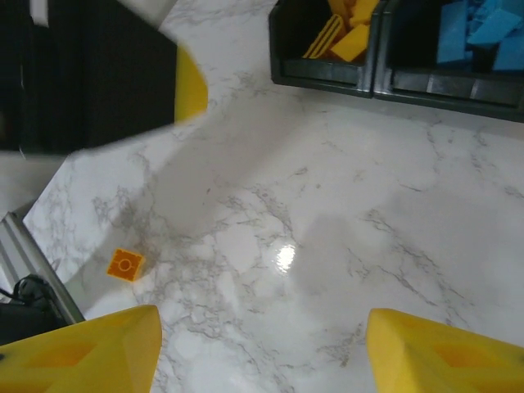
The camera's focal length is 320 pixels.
[INFO] Up/down to aim the jaws at the blue lego @ (450, 40) (camera frame): Up.
[INFO] the blue lego @ (450, 40) lateral displacement relative to the gripper: Right: 150 mm.
[INFO] tool tip to the blue lego @ (450, 40) along axis: 221 mm.
